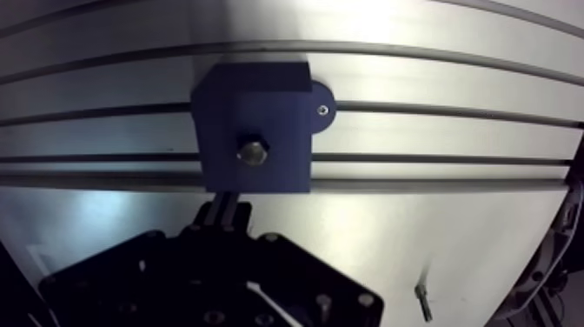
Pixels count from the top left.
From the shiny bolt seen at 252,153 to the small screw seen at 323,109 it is 87 mm.
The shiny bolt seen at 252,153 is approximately 18 mm in width.
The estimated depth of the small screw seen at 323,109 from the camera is 264 mm.
